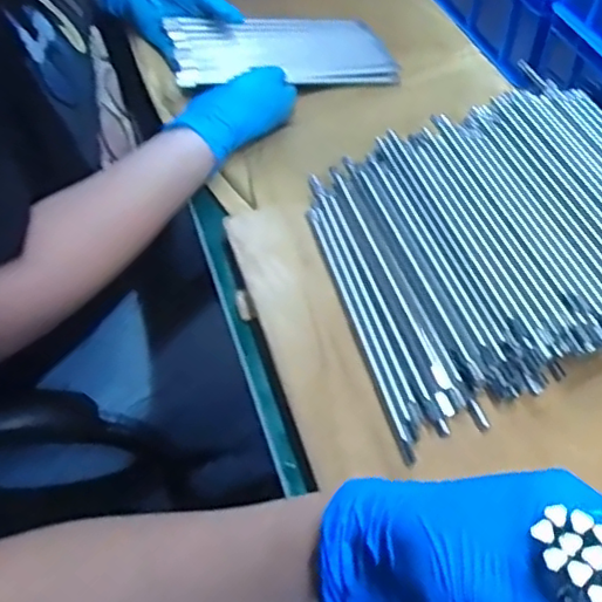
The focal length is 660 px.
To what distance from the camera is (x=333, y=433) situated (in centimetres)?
49.0

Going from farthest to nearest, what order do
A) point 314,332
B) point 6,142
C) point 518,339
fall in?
point 6,142, point 314,332, point 518,339

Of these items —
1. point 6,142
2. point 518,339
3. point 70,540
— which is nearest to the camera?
point 70,540

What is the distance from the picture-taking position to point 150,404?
73.4cm

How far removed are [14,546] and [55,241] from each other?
0.21m

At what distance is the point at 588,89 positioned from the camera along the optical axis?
23.97 inches

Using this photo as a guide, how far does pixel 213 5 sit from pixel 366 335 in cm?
42.8

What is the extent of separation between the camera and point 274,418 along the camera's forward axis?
1.625 feet

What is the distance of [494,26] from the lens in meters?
0.73

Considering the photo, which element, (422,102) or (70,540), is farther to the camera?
(422,102)

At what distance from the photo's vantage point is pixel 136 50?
28.61 inches

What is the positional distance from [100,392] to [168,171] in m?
0.26

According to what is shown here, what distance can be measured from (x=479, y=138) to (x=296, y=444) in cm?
30.5

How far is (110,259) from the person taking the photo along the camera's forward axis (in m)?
0.54

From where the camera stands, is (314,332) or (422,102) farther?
(422,102)

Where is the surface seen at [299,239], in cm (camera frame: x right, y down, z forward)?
(0.1, -5.5, 57.1)

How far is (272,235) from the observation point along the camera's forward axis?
571 mm

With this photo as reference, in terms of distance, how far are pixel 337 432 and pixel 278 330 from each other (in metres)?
0.09

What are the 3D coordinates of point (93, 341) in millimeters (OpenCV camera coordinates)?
(-197, 33, 723)

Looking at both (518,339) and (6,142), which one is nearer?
(518,339)

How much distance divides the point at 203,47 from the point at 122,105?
0.351 ft

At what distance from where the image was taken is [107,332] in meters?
0.73

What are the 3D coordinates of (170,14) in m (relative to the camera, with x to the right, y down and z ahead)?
(-0.136, -0.305, 0.700)
